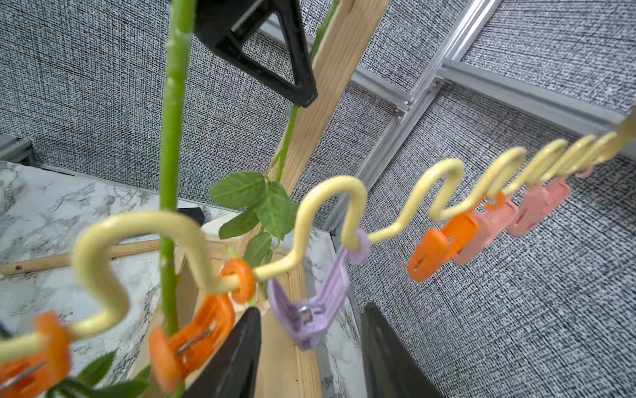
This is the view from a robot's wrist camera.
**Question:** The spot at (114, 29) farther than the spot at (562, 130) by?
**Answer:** 82 millimetres

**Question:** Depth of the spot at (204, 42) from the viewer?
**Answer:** 121 millimetres

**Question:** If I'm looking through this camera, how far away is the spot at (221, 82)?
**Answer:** 449 millimetres

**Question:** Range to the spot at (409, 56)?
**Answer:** 463 millimetres

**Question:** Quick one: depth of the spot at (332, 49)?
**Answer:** 242 millimetres

